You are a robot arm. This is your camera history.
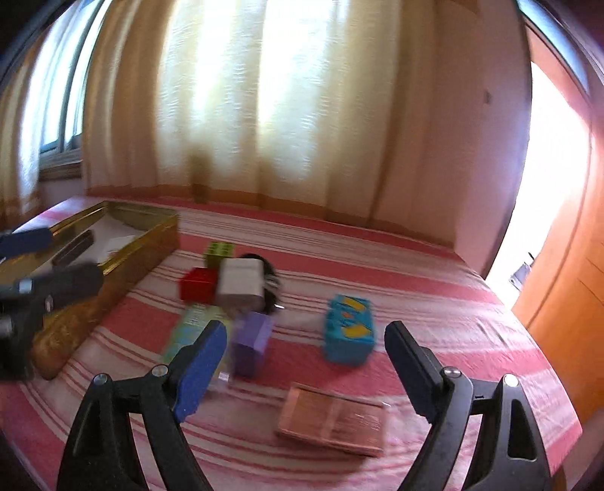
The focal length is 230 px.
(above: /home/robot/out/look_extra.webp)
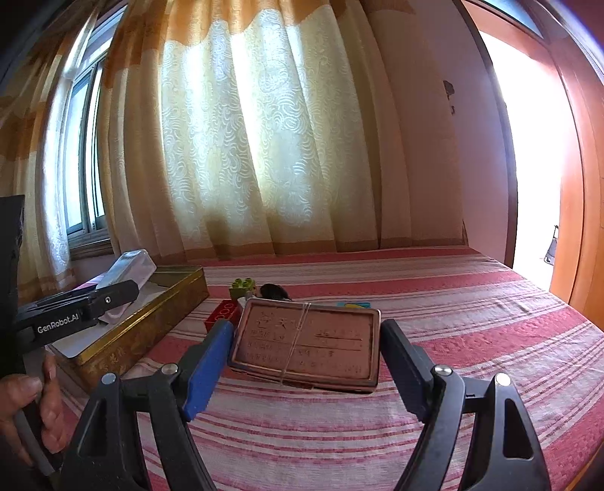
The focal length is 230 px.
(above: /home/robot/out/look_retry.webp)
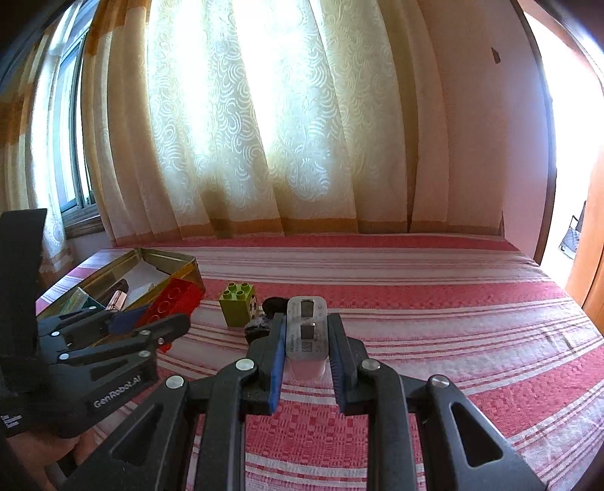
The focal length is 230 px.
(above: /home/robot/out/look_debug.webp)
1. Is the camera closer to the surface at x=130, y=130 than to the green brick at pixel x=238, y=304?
No
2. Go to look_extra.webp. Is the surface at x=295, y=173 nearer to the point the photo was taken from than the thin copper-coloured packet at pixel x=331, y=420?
No
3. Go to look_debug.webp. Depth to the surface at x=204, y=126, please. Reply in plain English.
The picture puts the surface at x=204, y=126 at a depth of 39.8 cm.
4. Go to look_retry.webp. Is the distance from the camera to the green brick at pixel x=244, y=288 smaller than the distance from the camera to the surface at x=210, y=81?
Yes
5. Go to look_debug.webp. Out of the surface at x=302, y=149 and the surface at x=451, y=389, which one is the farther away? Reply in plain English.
Out of the surface at x=302, y=149 and the surface at x=451, y=389, the one further from the camera is the surface at x=302, y=149.
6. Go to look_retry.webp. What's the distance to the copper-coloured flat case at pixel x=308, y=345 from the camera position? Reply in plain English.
Relative to the camera, the copper-coloured flat case at pixel x=308, y=345 sits at a depth of 10.3 cm.
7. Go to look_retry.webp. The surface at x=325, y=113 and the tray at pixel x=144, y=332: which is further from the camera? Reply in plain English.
Looking at the surface at x=325, y=113 and the tray at pixel x=144, y=332, the one further back is the surface at x=325, y=113.
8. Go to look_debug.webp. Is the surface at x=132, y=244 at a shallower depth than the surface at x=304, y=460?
No
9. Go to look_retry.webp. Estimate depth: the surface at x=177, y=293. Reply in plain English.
The depth of the surface at x=177, y=293 is 29.5 cm.
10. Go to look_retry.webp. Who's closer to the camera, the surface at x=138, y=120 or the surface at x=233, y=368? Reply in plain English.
Of the surface at x=138, y=120 and the surface at x=233, y=368, the one in front from the camera's view is the surface at x=233, y=368.
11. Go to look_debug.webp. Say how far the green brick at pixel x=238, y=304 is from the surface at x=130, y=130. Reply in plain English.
Taking depth into account, the green brick at pixel x=238, y=304 and the surface at x=130, y=130 are 49.9 cm apart.
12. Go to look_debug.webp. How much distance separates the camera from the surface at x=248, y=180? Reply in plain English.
The surface at x=248, y=180 sits 41.5 cm from the camera.
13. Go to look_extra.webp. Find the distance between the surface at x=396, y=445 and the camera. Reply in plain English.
By my estimate, the surface at x=396, y=445 is 12.1 cm from the camera.
